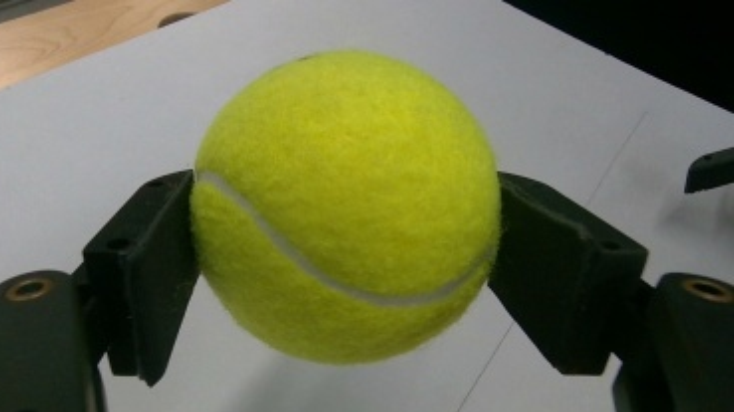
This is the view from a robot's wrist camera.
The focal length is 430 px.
* **the tennis ball at (345,192) breadth (inches):** 2.6
